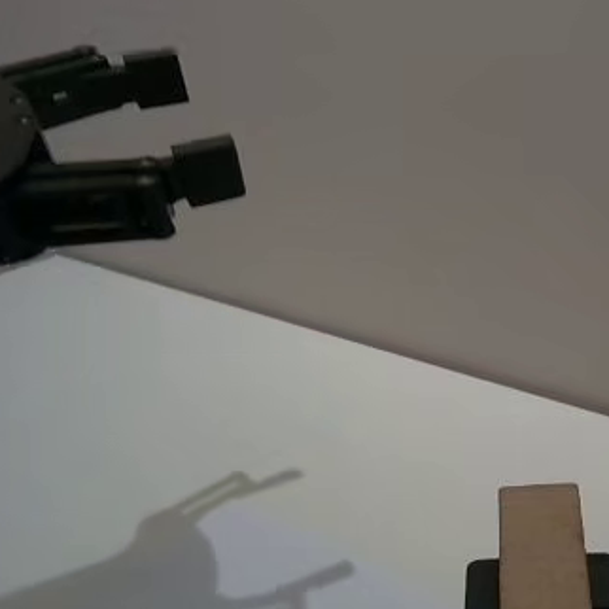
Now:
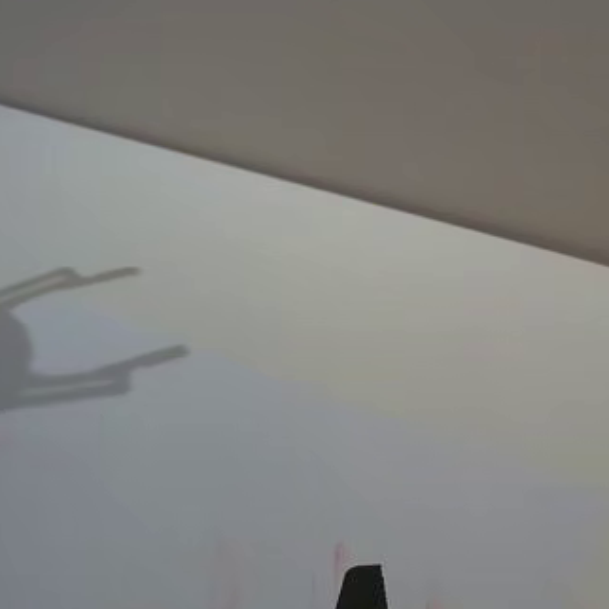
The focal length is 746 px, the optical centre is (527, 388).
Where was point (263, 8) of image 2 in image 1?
[405, 218]
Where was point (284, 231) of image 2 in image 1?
[425, 422]
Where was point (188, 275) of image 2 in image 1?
[343, 477]
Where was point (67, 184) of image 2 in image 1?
[229, 375]
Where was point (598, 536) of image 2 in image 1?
out of view
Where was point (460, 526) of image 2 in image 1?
out of view
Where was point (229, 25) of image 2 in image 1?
[373, 231]
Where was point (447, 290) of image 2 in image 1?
[582, 487]
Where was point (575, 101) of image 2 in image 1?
out of view
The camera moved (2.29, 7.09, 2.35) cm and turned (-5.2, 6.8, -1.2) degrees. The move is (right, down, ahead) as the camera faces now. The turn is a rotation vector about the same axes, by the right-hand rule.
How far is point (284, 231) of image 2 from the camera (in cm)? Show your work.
Same point in image 1: (425, 422)
Lens distortion: small
Without the rotation = (425, 422) rotated by (5.2, -6.8, 1.2) degrees = (333, 351)
Shift in y = 351 − 231 = 120 px
Pixels from centre = 351 − 388 = -37 px
Depth = (focal length × move down − pixels from centre × move ahead) ÷ shift = (746 × 7.09 − (-37) × 2.35) ÷ 120 = (5289.14 − (-86.95)) ÷ 120 = 5376.09 ÷ 120 = 44.8 cm
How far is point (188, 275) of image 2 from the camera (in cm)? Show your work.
Same point in image 1: (343, 477)
Lens distortion: small
Without the rotation = (343, 477) rotated by (5.2, -6.8, 1.2) degrees = (246, 406)
Shift in y = 406 − 275 = 131 px
Pixels from centre = 406 − 388 = 18 px
Depth = (focal length × move down − pixels from centre × move ahead) ÷ shift = (746 × 7.09 − 18 × 2.35) ÷ 131 = (5289.14 − 42.3) ÷ 131 = 5246.84 ÷ 131 = 40.1 cm
